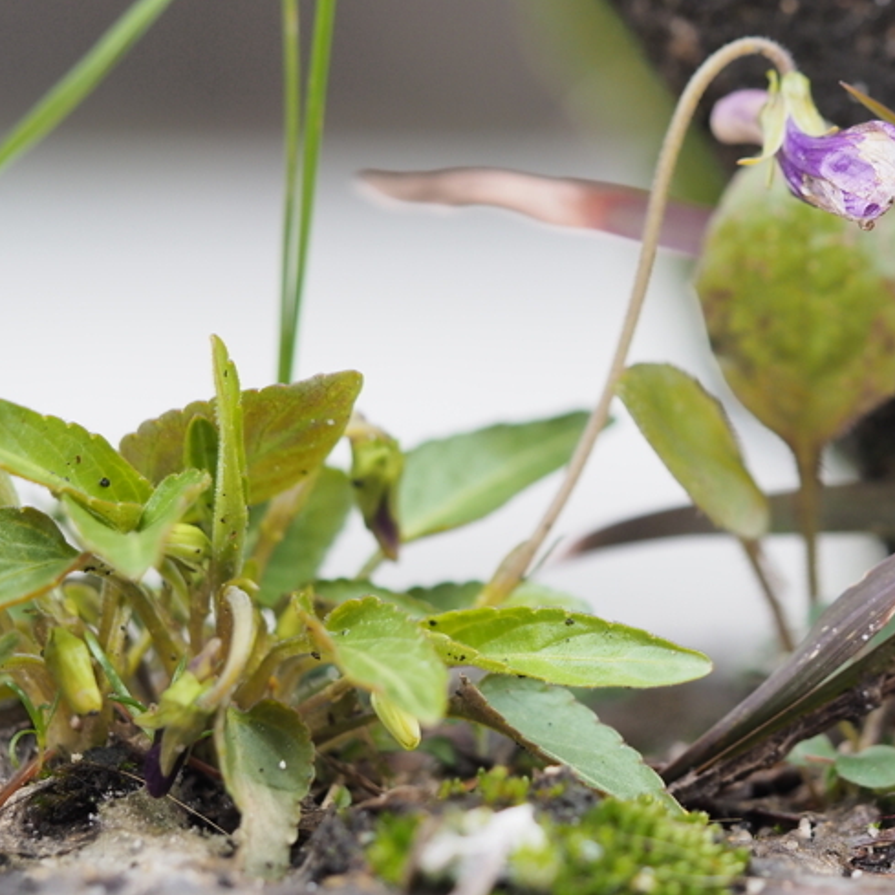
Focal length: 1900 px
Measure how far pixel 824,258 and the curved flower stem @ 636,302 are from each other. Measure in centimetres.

2.1 centimeters

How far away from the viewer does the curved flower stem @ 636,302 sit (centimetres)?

13.2 centimeters

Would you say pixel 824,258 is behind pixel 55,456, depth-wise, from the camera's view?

Yes

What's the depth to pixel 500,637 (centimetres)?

12.2 centimeters

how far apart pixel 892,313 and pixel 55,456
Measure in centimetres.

6.4 centimeters

